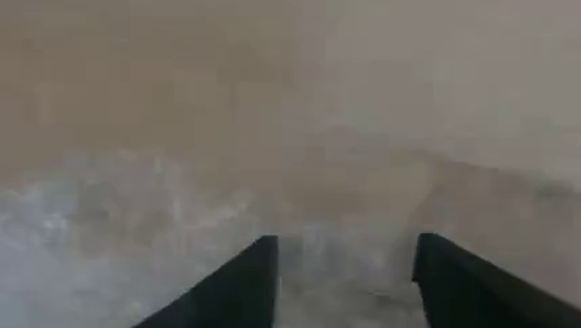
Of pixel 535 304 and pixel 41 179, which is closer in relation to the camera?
pixel 535 304

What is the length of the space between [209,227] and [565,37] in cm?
11.1

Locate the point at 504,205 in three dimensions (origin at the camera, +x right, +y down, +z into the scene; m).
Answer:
(0.057, 0.011, 0.115)

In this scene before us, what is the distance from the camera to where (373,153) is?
0.12 meters

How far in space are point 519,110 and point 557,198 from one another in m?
0.03

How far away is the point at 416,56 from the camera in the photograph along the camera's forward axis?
0.400ft

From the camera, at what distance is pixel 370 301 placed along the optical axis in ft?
0.38

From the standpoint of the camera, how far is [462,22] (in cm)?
12.2

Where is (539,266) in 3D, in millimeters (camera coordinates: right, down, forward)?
(65, 27, 112)

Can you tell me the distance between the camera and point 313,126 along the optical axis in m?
0.12

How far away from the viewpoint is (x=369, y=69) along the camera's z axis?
0.402 feet

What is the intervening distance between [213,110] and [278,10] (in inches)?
1.35

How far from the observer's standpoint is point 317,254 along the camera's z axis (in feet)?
0.39

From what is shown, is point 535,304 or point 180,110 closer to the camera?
point 535,304

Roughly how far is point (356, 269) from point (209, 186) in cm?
4.6

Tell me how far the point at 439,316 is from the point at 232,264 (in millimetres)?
45

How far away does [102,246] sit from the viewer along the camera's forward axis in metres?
0.12

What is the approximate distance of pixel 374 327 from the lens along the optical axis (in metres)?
0.11

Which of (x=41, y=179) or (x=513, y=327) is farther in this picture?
(x=41, y=179)

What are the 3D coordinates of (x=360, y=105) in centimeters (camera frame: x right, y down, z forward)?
(1.9, -1.6, 12.1)

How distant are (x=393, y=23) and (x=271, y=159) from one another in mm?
51
